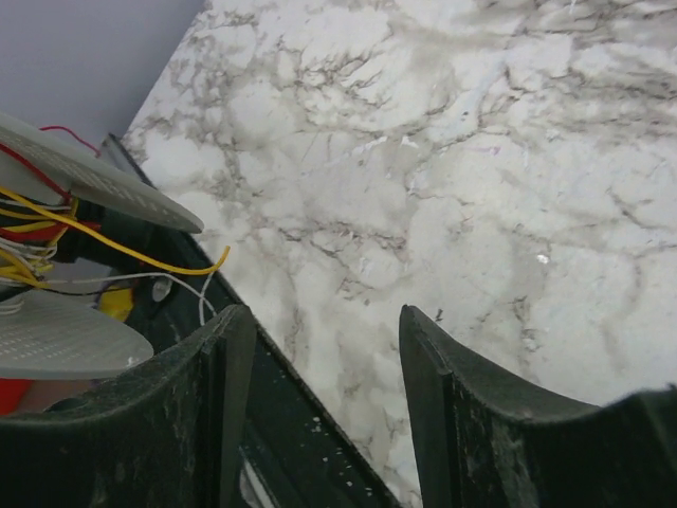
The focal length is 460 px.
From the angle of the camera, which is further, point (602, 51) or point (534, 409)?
point (602, 51)

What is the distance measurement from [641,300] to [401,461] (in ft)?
0.48

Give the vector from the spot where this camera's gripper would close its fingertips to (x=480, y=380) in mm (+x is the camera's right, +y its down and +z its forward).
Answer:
(31, 3, -65)

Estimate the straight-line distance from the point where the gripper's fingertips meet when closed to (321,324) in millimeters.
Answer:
175

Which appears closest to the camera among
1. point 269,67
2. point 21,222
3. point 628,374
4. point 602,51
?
point 21,222

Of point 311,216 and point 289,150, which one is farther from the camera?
point 289,150

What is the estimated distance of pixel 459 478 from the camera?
70 mm

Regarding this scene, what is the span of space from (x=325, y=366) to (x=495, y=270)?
0.420 feet

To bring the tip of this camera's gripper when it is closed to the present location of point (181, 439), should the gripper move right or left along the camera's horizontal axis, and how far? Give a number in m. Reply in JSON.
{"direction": "left", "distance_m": 0.024}

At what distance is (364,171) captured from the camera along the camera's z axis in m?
0.34

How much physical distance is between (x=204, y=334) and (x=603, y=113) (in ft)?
0.78

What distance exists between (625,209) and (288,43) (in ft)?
1.20

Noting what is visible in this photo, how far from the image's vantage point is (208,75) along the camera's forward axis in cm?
56.0

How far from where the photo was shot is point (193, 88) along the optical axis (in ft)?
1.89

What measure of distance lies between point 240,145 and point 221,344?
38.4cm

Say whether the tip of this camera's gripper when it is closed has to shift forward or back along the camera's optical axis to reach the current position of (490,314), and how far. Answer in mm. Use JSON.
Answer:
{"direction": "forward", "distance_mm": 99}

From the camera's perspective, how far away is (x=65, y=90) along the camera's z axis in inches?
25.30

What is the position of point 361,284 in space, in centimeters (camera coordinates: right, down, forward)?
(1.5, 2.0, 31.1)

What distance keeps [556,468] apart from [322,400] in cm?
26.7

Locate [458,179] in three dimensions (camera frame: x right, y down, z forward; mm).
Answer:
(76, -47, 289)

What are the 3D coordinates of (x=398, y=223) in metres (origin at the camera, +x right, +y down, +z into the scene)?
(0.040, -0.020, 0.308)

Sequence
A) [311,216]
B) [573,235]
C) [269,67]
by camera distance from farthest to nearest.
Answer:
[269,67], [311,216], [573,235]

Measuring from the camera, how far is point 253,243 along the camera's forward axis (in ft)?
1.30

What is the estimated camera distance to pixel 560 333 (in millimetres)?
223

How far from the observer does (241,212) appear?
0.42 metres

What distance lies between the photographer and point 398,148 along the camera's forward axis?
0.33 metres

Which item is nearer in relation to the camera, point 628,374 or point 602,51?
point 628,374
